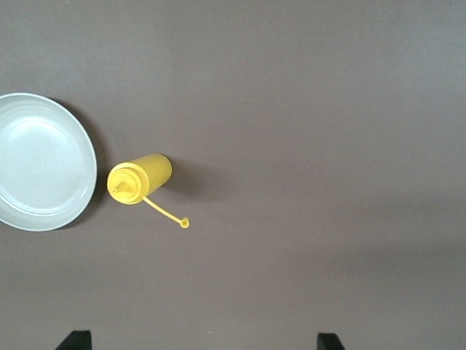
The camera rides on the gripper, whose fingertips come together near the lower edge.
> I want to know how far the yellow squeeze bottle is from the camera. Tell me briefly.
Somewhere near 416mm.
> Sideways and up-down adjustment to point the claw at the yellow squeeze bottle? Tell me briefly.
Adjust 95mm to the left and 53mm up.
